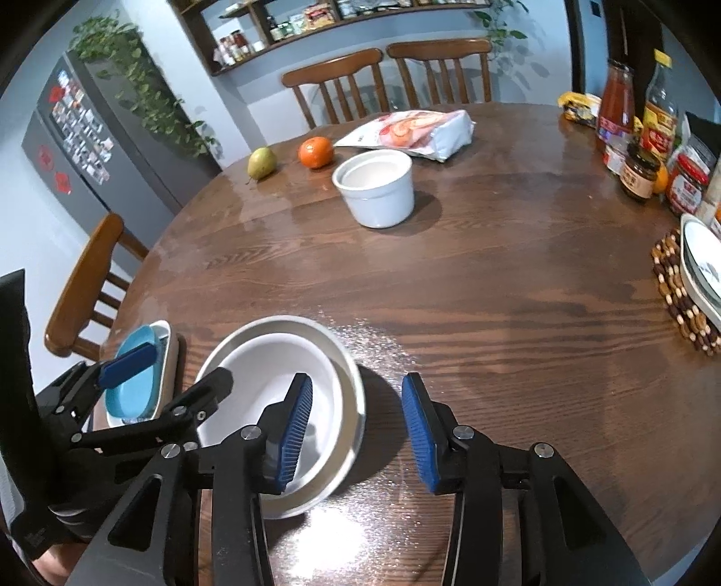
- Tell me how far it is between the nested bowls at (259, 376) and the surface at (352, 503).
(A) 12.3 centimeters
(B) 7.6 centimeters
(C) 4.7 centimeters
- A
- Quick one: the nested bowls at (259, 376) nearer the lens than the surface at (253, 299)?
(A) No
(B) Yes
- B
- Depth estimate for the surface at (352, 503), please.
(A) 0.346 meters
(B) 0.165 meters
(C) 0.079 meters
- B
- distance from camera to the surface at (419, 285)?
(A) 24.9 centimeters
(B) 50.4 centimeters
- A
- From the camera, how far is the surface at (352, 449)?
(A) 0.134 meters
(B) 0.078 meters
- A
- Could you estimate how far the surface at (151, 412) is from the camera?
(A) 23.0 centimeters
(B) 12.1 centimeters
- A
